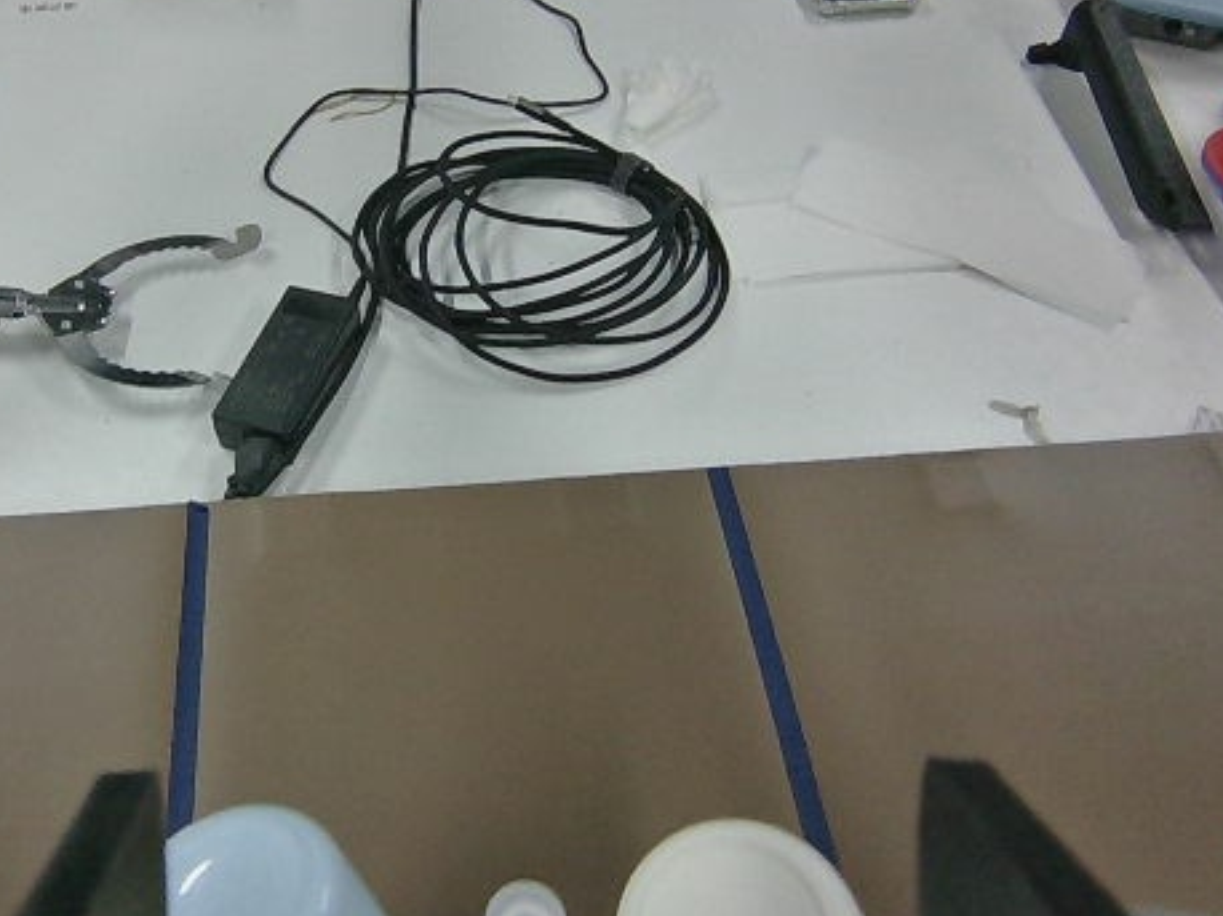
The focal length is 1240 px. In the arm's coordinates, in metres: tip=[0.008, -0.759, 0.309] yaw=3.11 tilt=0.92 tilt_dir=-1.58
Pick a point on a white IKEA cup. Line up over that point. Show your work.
White IKEA cup: at (738, 903)
Where the gripper would land: below the picture
Gap right in the picture ≈ 0.051 m
Gap up in the picture ≈ 0.046 m
Picture right, in the arm's axes = (cos(yaw), sin(yaw)) = (cos(3.11), sin(3.11)) = (-1.000, 0.032)
Picture up, in the arm's axes = (-sin(yaw), cos(yaw)) = (-0.032, -1.000)
Move = gap right * picture right + gap up * picture up = 0.051 * (-1.000, 0.032) + 0.046 * (-0.032, -1.000) = (-0.052, -0.044) m
New position = tip + move = (0.008, -0.759) + (-0.052, -0.044) = (-0.044, -0.803) m
Distance to move = sqrt((-0.052)^2 + (-0.044)^2) = 0.068 m
Lined up to begin with (within 0.02 m)? 0.068 >= 0.02, so no
